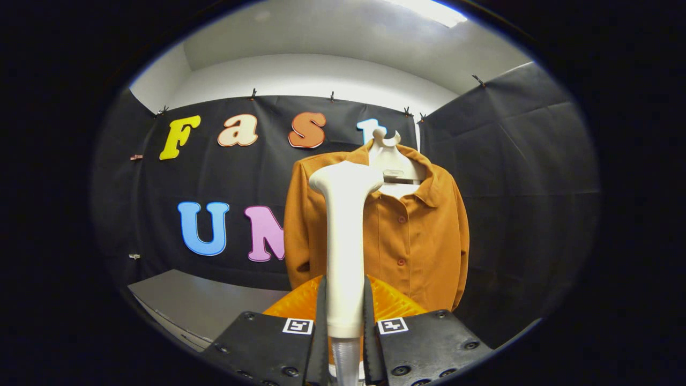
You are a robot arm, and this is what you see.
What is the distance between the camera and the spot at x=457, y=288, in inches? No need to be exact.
14 inches, roughly.
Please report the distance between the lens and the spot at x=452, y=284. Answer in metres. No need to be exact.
Maybe 0.32 metres.
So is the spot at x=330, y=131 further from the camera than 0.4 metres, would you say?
yes
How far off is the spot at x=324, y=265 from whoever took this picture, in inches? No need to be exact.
The depth is 11 inches.
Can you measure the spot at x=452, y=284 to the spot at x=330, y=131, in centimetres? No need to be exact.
About 101 centimetres.
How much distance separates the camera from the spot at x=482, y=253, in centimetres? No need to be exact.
59 centimetres.
